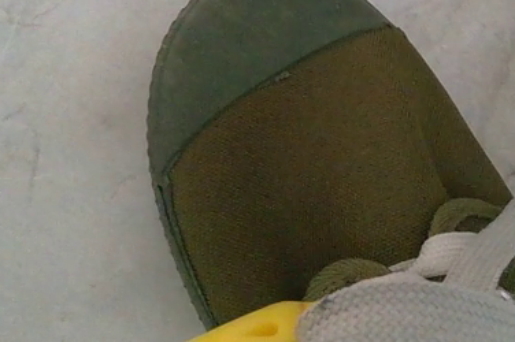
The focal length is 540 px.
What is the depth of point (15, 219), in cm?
16.1
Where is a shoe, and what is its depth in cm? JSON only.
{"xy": [312, 149], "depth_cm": 14.7}
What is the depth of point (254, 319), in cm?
8.3
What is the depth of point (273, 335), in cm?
7.8
